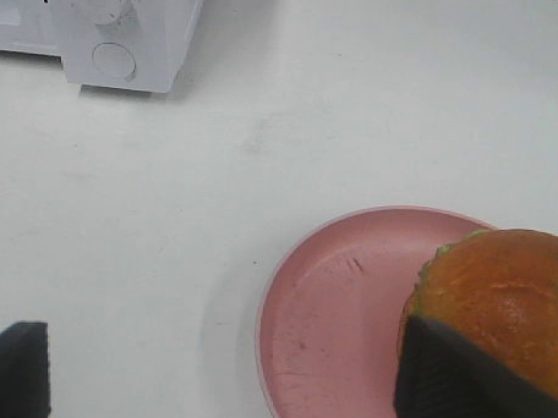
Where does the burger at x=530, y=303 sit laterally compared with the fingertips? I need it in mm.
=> Right 142 millimetres.
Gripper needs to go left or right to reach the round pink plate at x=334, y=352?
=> Right.
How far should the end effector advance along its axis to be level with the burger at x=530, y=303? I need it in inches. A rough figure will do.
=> Around 6 inches.
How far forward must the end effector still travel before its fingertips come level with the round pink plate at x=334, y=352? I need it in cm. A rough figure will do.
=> Around 22 centimetres.
